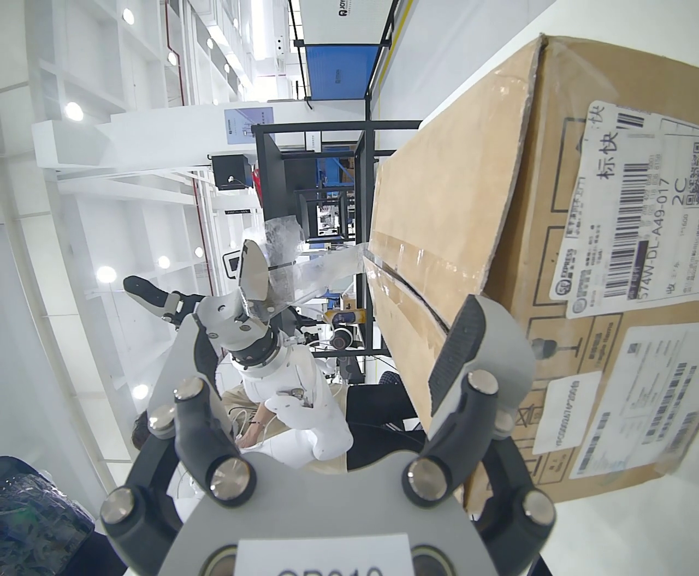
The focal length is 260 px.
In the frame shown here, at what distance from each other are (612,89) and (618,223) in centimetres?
5.1

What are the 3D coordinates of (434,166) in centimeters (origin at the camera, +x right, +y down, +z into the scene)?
(5.5, -7.3, 15.9)

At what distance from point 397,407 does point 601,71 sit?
3.325 ft

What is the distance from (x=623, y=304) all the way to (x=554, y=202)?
0.063m

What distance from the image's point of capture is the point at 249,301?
0.809 ft

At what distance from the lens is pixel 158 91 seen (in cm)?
379.6

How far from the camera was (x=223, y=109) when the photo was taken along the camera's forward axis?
3.134 metres

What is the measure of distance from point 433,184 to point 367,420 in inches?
37.22

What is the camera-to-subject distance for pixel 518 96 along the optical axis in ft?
0.297

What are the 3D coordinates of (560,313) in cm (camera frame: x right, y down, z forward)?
(9.4, 1.2, 11.2)

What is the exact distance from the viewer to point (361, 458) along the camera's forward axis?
86.2 centimetres

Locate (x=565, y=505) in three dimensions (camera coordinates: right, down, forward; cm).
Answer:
(23.2, 22.9, 25.6)

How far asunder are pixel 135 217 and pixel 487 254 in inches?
198.73

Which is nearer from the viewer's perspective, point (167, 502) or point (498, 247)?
point (167, 502)

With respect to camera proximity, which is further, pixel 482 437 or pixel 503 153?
pixel 503 153

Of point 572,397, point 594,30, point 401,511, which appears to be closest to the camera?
point 401,511

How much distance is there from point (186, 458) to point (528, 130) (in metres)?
0.149

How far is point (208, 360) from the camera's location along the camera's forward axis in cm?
9.5

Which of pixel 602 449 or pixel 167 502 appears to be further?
pixel 602 449

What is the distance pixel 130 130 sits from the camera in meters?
3.082

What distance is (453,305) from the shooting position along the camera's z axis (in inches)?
5.14

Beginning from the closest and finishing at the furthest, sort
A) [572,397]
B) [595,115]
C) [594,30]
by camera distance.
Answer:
[595,115], [572,397], [594,30]

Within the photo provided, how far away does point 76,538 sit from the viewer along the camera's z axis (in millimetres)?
336
